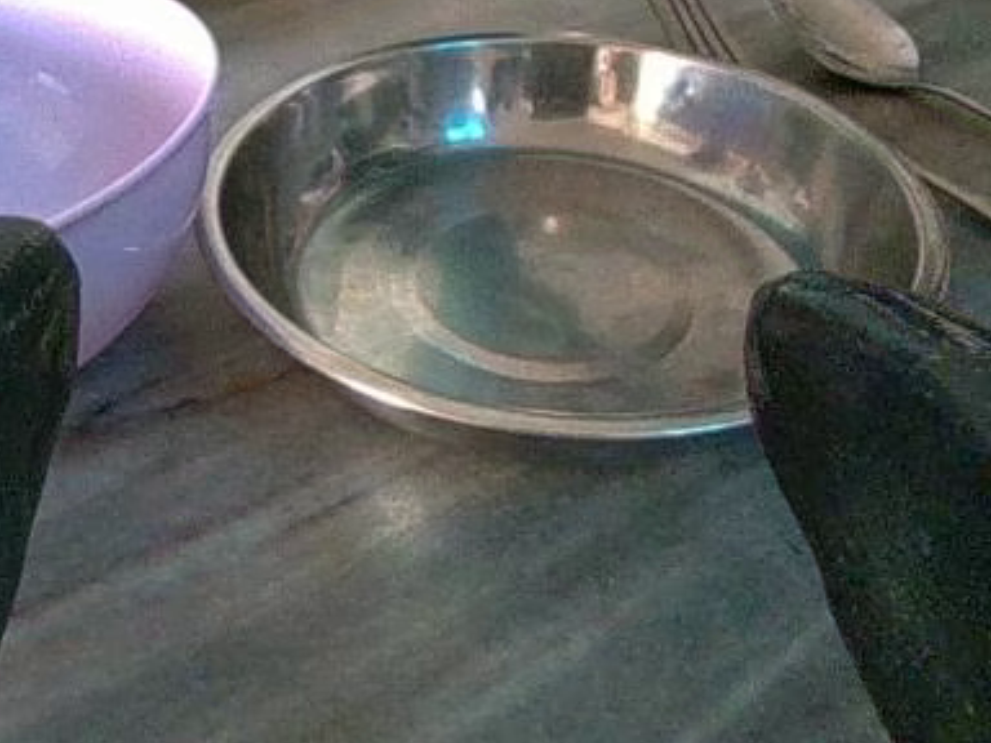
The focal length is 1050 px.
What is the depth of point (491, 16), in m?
0.38
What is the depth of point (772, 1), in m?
0.35
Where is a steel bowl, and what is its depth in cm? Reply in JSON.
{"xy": [504, 233], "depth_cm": 25.3}
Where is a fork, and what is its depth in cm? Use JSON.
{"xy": [677, 6], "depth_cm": 37.9}
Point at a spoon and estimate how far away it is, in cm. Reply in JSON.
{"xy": [842, 27], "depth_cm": 33.4}
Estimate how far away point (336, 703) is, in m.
0.16
